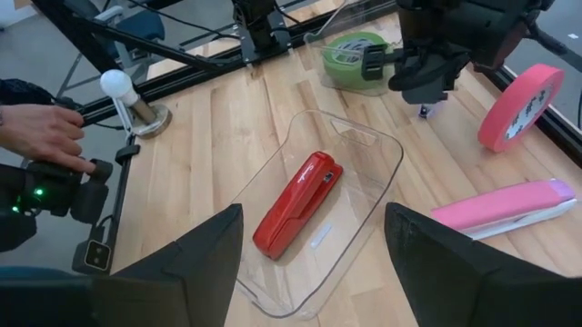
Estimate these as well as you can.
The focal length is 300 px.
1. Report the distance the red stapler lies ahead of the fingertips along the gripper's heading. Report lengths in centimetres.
27.4
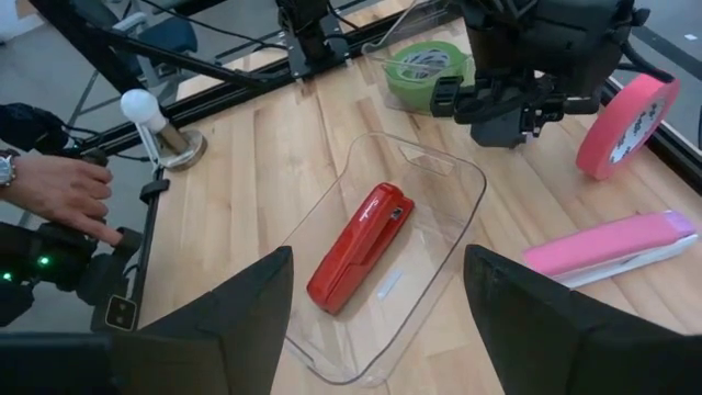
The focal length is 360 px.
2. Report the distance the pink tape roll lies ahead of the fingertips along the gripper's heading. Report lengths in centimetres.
26.0
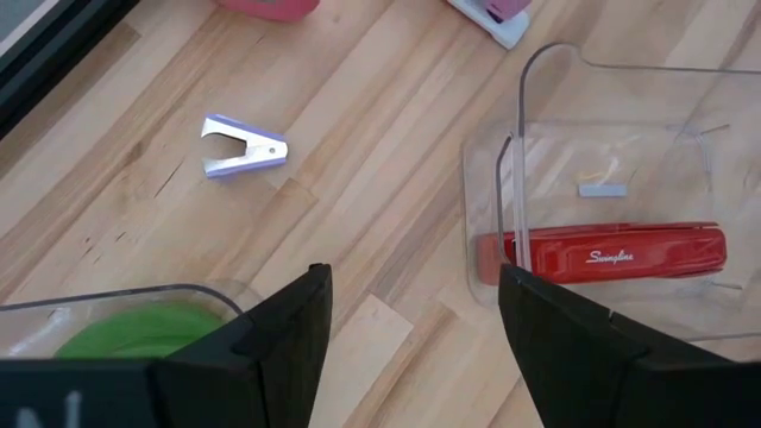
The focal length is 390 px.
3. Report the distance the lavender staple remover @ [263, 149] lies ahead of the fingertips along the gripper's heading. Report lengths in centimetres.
16.2
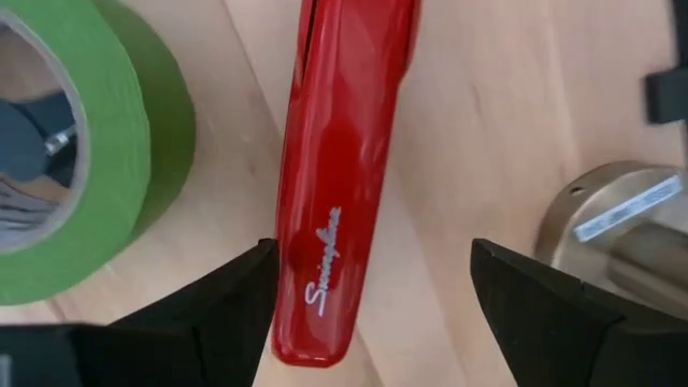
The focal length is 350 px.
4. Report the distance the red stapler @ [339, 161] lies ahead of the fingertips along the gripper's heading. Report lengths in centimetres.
1.3
